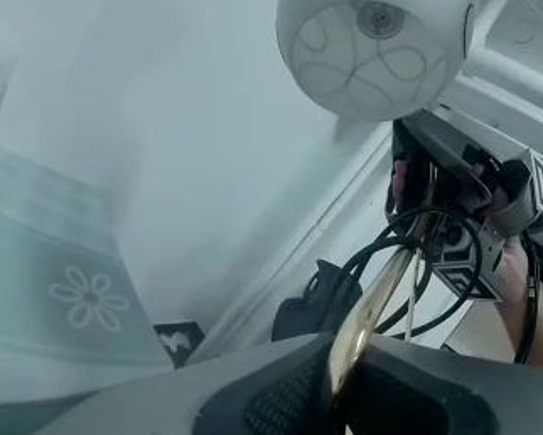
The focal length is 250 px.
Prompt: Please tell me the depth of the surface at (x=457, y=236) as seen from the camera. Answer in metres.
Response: Around 0.179 metres.

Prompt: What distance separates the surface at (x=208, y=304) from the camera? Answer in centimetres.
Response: The camera is 171.9 centimetres from the surface at (x=208, y=304).

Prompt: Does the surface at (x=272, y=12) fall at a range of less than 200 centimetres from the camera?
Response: Yes

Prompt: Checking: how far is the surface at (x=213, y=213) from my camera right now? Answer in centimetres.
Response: That's 125.7 centimetres.

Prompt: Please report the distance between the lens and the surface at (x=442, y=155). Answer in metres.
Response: Maybe 0.180 metres.

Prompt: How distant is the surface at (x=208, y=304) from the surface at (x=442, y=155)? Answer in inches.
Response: Somewhere around 69.4 inches.

